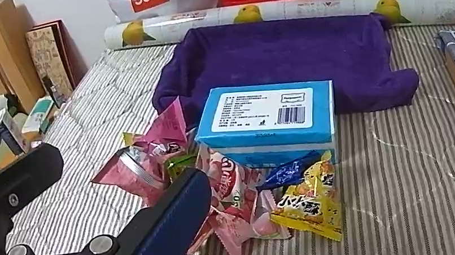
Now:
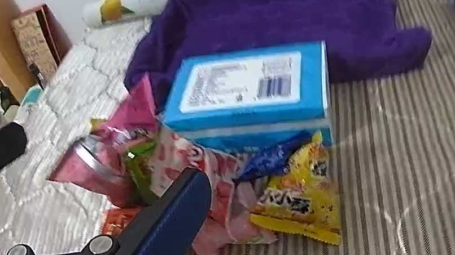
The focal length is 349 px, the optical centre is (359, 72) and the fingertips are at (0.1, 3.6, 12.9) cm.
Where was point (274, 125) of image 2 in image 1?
[290, 145]
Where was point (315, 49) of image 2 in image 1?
[324, 85]
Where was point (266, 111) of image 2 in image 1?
[284, 133]
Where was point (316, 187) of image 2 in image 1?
[325, 194]
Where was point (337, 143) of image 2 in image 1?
[339, 162]
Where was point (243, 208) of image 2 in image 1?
[264, 210]
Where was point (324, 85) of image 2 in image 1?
[332, 115]
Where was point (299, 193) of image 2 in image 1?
[311, 198]
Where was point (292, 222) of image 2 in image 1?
[303, 221]
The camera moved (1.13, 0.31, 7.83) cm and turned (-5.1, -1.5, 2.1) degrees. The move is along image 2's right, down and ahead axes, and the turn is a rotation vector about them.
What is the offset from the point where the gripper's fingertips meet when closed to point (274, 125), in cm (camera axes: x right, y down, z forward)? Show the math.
Match in image 1: (290, 145)
Lens distortion: small
With the camera's turn undone = (290, 145) rotated by (5.1, 1.5, -2.1) degrees = (302, 115)
Parallax in x = 302 - 274 = 28 px
Pixels from centre = 302 - 359 = -57 px
Depth = (focal length * move right - pixels from centre * move ahead) / parallax = (349 * 1.13 - (-57) * 7.83) / 28 = (394.37 - (-446.31)) / 28 = 840.68 / 28 = 30.0 cm
Right of the camera ~ -7.5 cm
Down from the camera ~ 4.7 cm
From the fingertips = (right, down, depth) - fingertips = (-7.5, 4.7, 30.0) - (0.1, 3.6, 12.9) = (-7.6, 1.1, 17.1) cm
Is that point where the fingertips would close? no
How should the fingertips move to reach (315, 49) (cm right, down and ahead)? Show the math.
Match in image 1: (324, 85)
Lens distortion: small
With the camera's turn undone = (324, 85) rotated by (5.1, 1.5, -2.1) degrees = (333, 55)
Parallax in x = 333 - 315 = 18 px
Pixels from centre = 333 - 359 = -26 px
Depth = (focal length * move right - pixels from centre * move ahead) / parallax = (349 * 1.13 - (-26) * 7.83) / 18 = (394.37 - (-203.58)) / 18 = 597.95 / 18 = 33.2 cm
Right of the camera = (x - centre x) * depth / focal length = (315 - 359) * 33.2 / 349 = -4.2 cm
Down from the camera = (y - centre y) * depth / focal length = (49 - 72) * 33.2 / 349 = -2.2 cm
From the fingertips = (right, down, depth) - fingertips = (-4.2, -2.2, 33.2) - (0.1, 3.6, 12.9) = (-4.3, -5.8, 20.3) cm
Is that point where the fingertips would close? no
